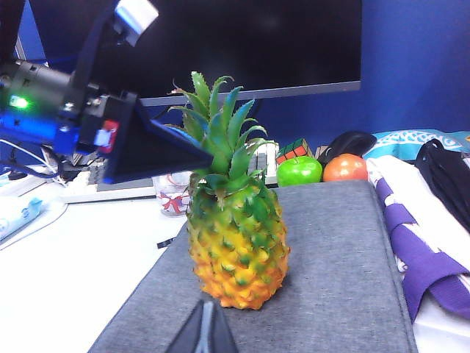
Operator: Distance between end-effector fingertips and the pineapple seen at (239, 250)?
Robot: 8 inches
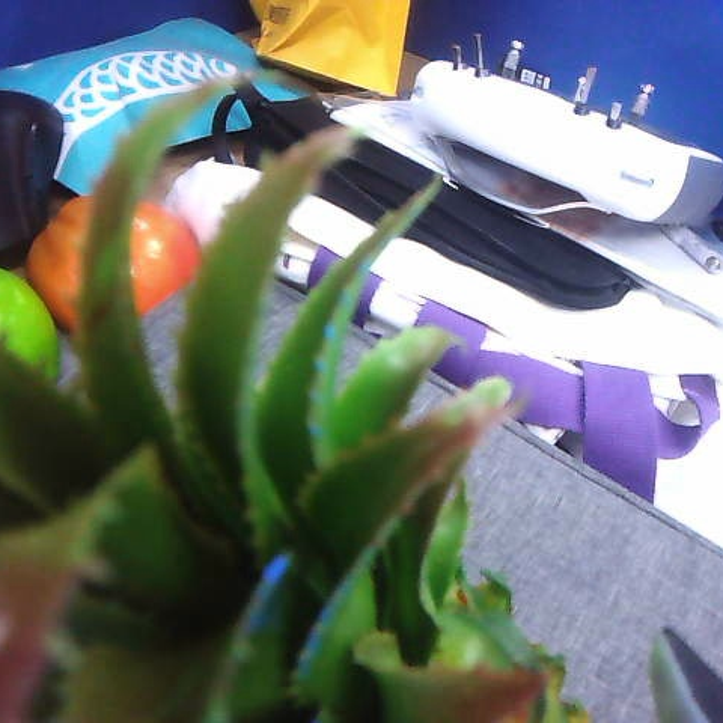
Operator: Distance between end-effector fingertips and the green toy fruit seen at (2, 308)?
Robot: 10 inches
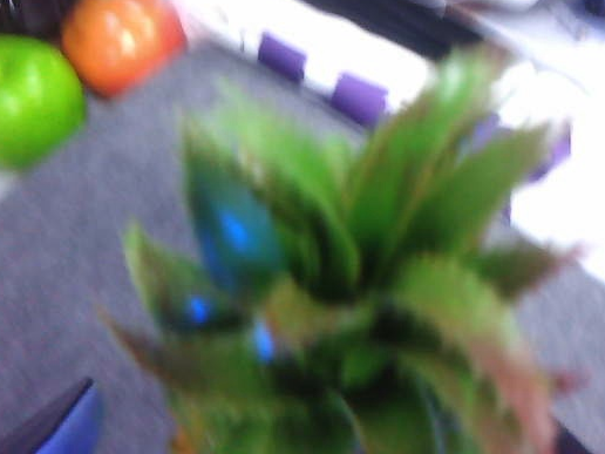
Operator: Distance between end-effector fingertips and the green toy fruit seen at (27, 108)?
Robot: 11 inches
